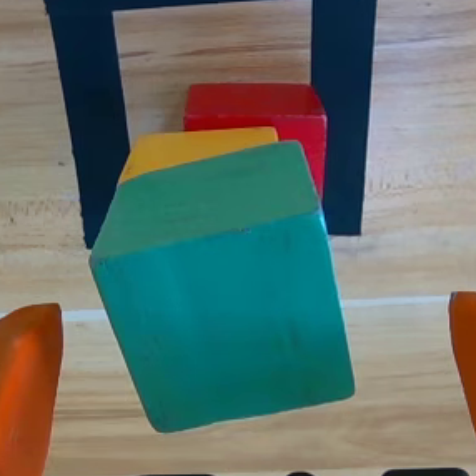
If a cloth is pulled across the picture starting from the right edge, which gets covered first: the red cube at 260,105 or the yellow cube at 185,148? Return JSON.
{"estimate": "the red cube"}
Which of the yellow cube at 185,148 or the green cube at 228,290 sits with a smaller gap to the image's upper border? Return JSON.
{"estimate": "the yellow cube"}
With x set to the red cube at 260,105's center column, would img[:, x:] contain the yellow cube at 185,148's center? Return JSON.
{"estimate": "no"}
